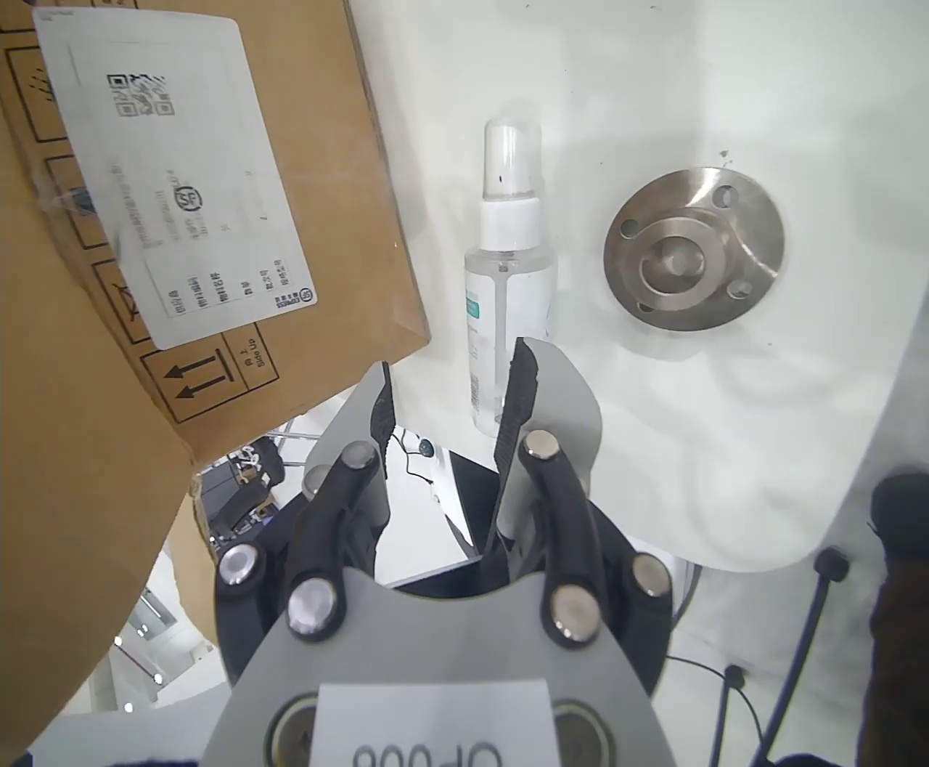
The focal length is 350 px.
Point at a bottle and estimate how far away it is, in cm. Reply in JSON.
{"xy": [511, 267], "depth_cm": 14.4}
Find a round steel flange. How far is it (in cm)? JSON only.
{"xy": [694, 246], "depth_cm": 11.5}
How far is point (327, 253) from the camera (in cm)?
18.9
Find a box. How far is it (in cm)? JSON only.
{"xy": [104, 448], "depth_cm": 11.9}
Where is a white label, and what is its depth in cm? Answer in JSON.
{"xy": [156, 99], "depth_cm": 12.9}
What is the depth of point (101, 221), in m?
0.125
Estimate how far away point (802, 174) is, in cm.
9.0
